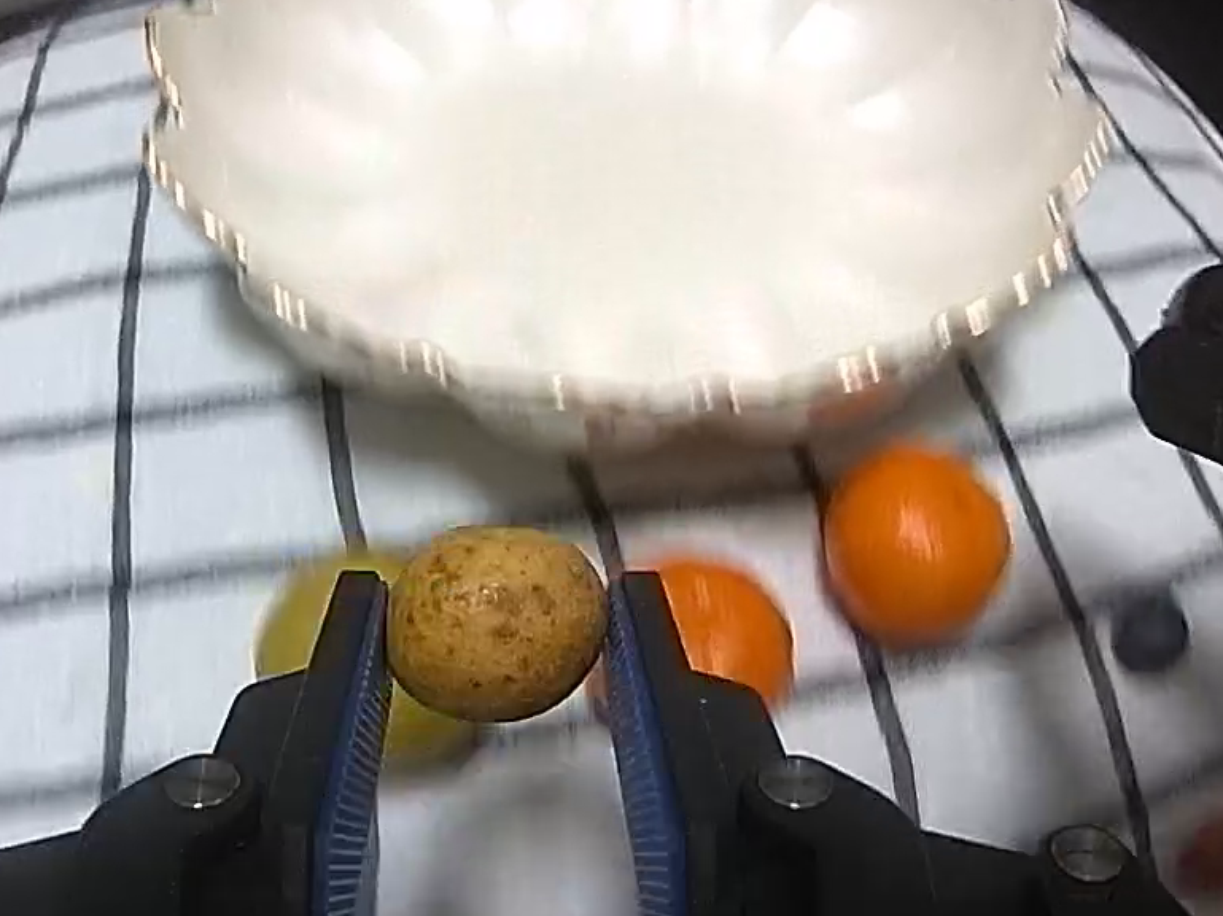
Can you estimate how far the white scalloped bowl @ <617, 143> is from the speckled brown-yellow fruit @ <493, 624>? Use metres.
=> They're about 0.24 m apart.
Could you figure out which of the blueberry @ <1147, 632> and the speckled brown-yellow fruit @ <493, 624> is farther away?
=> The farther one is the blueberry.
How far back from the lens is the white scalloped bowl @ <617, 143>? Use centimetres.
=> That's 32 cm.
